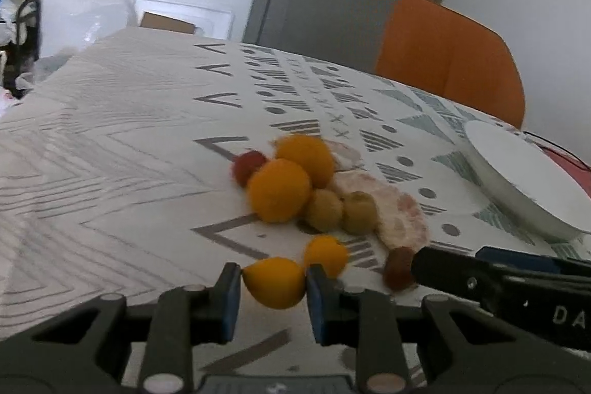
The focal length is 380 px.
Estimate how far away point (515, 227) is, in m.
0.32
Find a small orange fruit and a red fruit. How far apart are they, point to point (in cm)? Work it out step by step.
Small orange fruit: pixel (309, 152), depth: about 25.3 cm
Red fruit: pixel (246, 163), depth: about 25.1 cm
Offset across the image: about 4.2 cm
Depth offset = 25.3 - 25.1 = 0.2 cm
Distance = sqrt(offset across the image^2 + depth offset^2) = sqrt(4.2^2 + 0.2^2) = 4.2 cm
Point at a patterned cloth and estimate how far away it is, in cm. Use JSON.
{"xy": [101, 184], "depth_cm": 21.6}
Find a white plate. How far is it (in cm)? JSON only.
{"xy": [527, 181], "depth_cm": 41.0}
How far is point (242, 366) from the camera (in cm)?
15.0
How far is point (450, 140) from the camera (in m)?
0.44
